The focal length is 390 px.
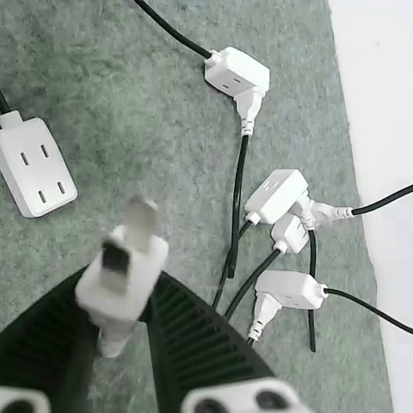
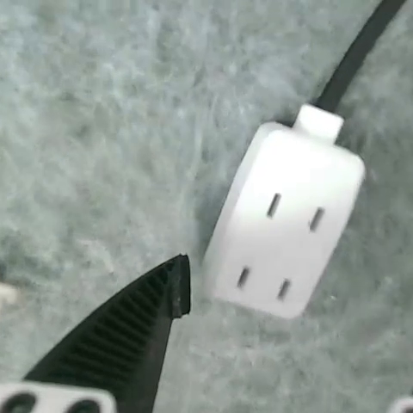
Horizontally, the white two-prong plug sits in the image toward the right.
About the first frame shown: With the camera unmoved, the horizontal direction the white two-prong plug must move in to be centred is right.
